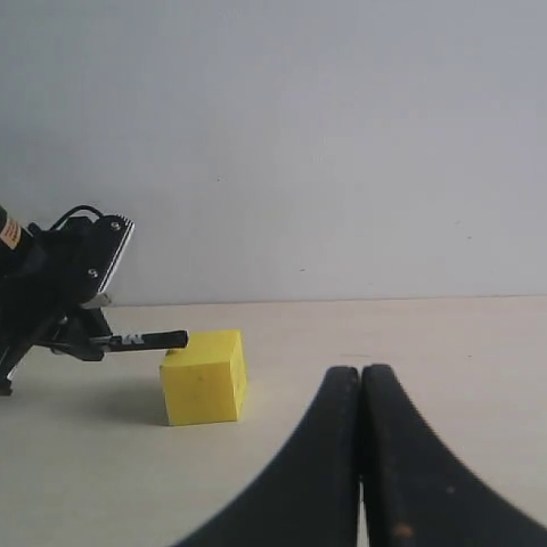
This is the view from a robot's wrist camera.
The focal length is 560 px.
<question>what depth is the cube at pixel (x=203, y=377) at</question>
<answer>45.0 centimeters.</answer>
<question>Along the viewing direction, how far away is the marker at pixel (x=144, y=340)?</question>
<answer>45.6 centimeters.</answer>
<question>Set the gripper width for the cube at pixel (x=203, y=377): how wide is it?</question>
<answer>7.2 centimeters.</answer>
